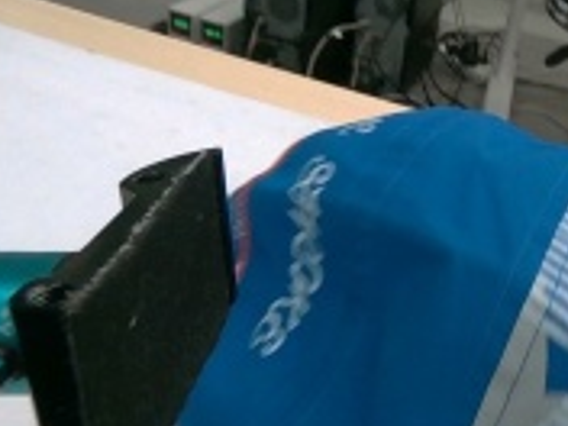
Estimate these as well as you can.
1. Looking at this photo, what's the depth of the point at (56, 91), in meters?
about 0.420 meters
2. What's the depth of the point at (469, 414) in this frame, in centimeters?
about 15.1 centimeters
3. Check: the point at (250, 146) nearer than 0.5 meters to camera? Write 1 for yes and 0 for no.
1
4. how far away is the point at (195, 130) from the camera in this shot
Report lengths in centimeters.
about 39.2 centimeters
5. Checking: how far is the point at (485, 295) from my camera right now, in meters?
about 0.150 meters
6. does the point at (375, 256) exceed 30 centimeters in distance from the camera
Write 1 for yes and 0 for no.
0
